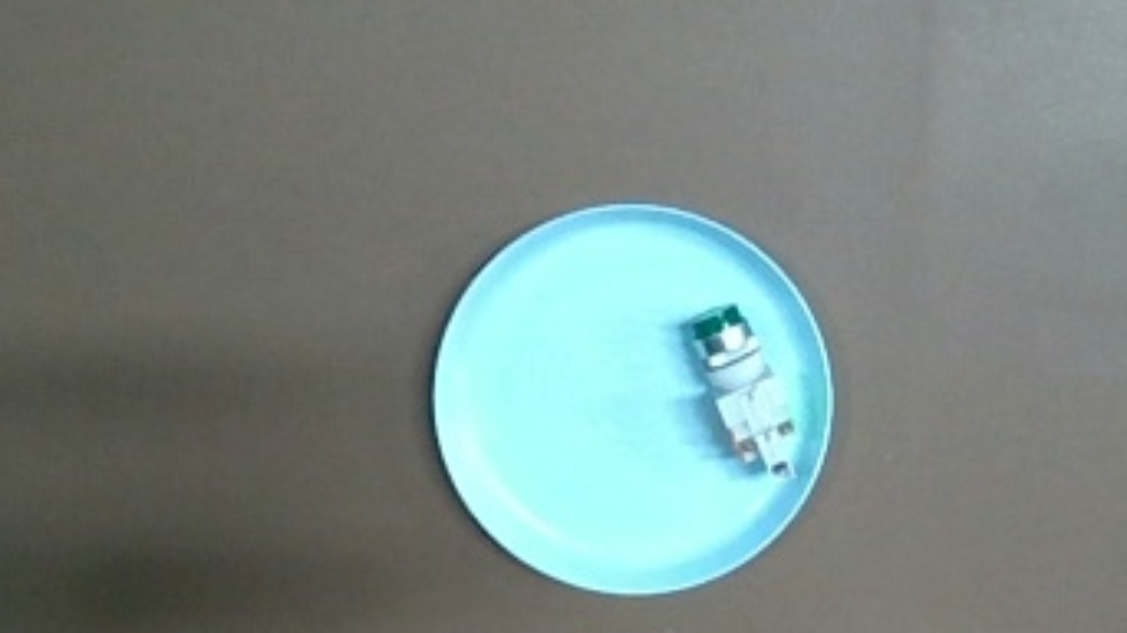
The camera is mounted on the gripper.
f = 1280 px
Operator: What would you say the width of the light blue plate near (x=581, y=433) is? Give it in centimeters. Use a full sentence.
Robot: The width across the light blue plate near (x=581, y=433) works out to 18.6 cm.
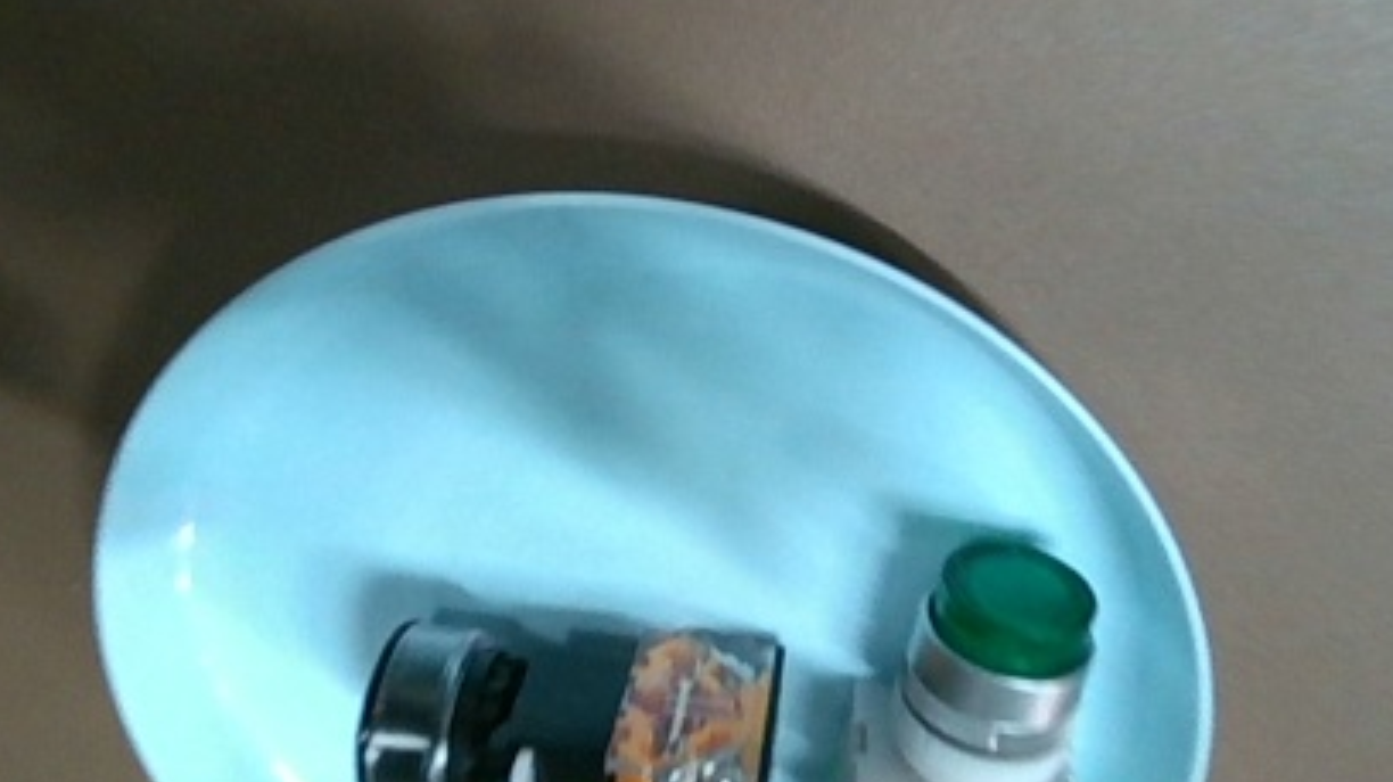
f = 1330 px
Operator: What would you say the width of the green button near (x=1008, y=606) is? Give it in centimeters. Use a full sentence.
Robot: The width across the green button near (x=1008, y=606) works out to 2.3 cm.
